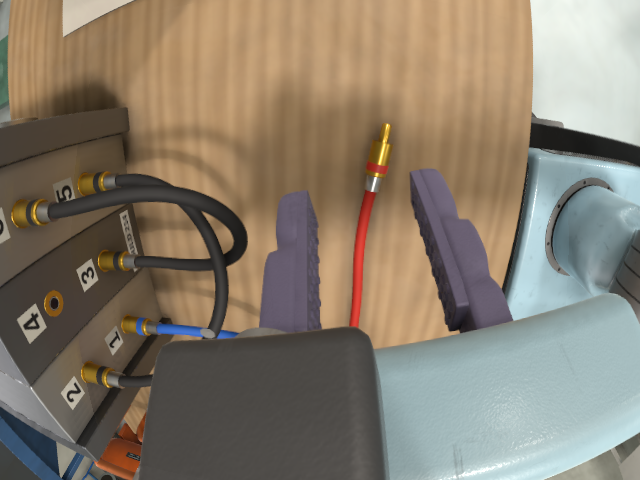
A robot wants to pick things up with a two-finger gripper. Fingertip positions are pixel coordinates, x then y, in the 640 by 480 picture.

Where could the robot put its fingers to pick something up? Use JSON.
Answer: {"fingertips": [[343, 234], [377, 238]]}

